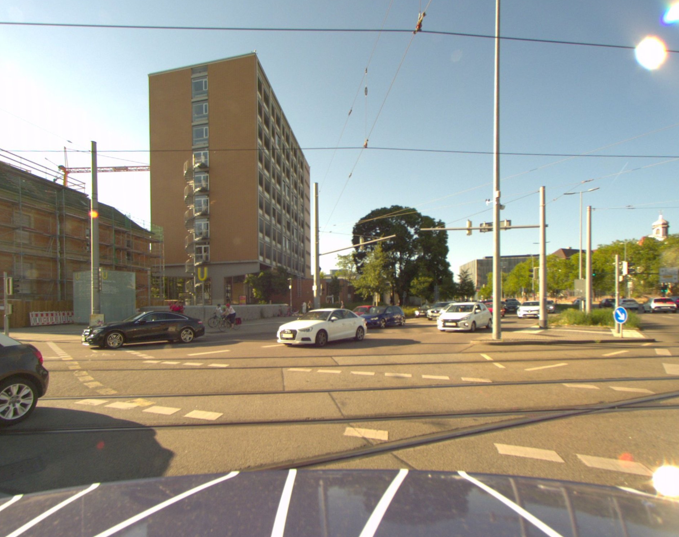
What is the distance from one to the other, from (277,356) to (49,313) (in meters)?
23.6

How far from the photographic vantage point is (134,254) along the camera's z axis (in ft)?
123

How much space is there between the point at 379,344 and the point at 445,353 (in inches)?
142

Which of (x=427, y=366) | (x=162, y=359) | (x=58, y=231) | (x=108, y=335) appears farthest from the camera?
(x=58, y=231)

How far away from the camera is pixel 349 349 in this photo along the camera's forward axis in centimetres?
1240

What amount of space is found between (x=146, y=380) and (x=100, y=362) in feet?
10.8

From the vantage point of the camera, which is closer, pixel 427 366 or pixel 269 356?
pixel 427 366

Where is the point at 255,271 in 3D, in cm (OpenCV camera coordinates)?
(-1274, 48, 4755)

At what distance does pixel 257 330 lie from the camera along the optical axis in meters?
20.9

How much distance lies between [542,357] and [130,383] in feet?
36.8

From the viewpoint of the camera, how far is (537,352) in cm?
1139

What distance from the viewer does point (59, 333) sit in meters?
17.3

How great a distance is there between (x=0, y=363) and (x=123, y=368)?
4.70 meters

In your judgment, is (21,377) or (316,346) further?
(316,346)

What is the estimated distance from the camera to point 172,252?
48733 millimetres

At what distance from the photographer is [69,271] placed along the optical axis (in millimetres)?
27576

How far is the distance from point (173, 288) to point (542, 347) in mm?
67333

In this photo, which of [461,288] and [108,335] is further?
[461,288]

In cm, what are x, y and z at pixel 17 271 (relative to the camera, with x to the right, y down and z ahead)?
(-2675, 13, 2381)

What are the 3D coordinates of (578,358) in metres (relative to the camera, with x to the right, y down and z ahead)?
(6.71, 2.64, 10.30)

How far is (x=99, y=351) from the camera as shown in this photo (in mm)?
11017

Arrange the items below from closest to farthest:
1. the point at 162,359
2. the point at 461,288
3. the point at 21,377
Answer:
the point at 21,377, the point at 162,359, the point at 461,288

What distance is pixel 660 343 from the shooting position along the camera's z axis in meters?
14.8
